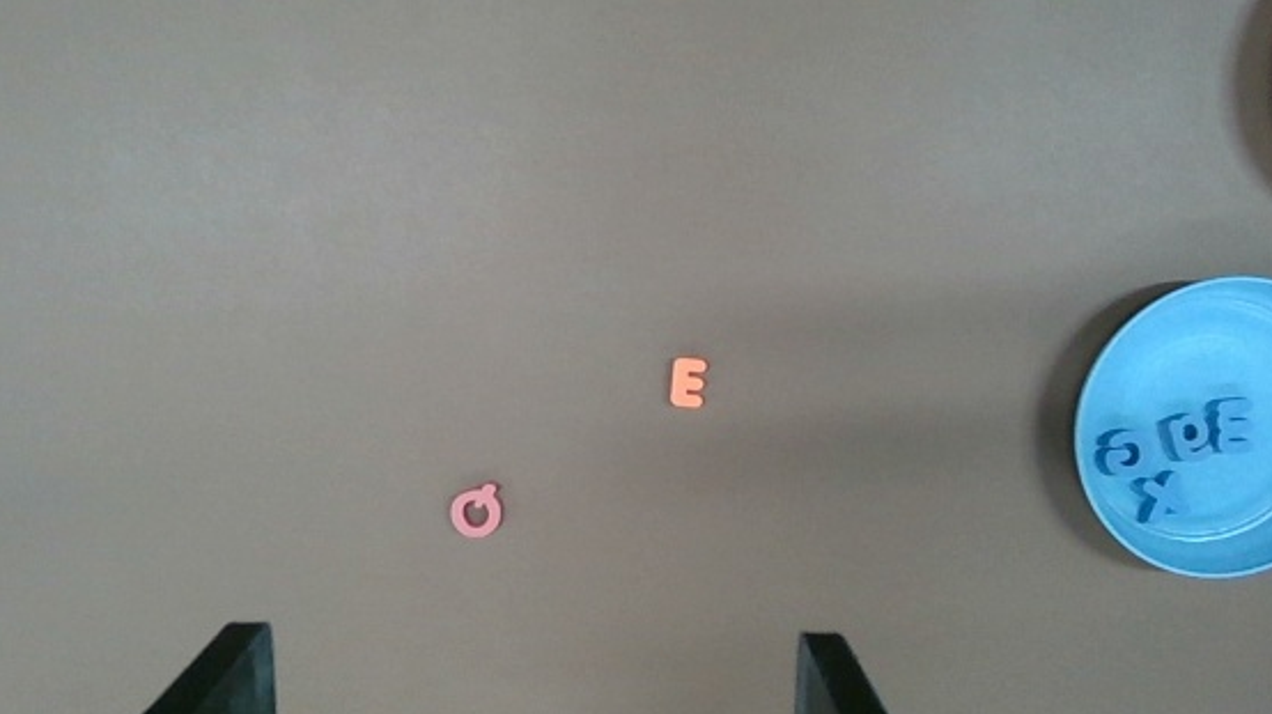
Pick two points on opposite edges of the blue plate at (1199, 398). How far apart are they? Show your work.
Actual span ≈ 19.2 cm
Edges: (1197, 283), (1197, 575)
Span in the image = 575 − 283 = 292 px
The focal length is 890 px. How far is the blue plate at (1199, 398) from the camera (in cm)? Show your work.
Depth = focal length × actual span ÷ span in the image = 890 × 19.2 ÷ 292 = 58.5 cm
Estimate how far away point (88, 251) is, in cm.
57.5
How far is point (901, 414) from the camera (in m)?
0.591
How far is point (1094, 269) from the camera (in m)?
0.582
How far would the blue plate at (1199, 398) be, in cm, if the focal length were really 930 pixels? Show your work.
Depth = focal length × actual span ÷ span in the image = 930 × 19.2 ÷ 292 = 61.2 cm
